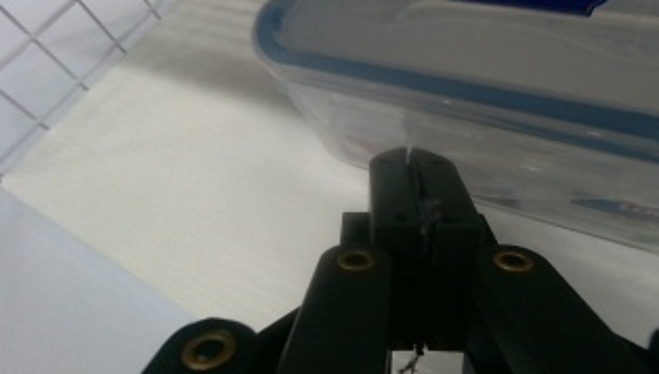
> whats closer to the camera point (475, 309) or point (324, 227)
point (475, 309)
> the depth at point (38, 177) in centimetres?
approx. 19.4 centimetres
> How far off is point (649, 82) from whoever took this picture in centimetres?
approx. 7.7 centimetres
